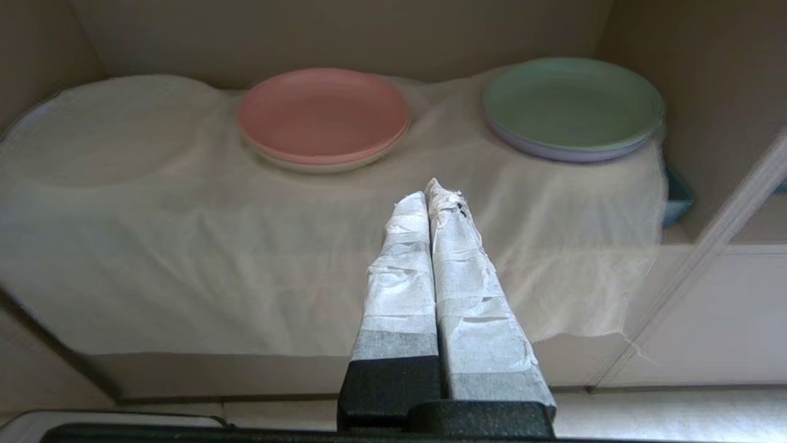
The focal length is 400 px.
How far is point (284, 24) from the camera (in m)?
0.569
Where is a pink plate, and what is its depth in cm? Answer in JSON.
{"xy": [323, 114], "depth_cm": 48.6}
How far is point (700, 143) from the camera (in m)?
0.418
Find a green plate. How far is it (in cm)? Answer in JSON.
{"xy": [572, 103], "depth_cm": 48.1}
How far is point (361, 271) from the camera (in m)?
0.429
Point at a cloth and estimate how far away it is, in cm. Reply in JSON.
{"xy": [198, 253], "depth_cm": 41.3}
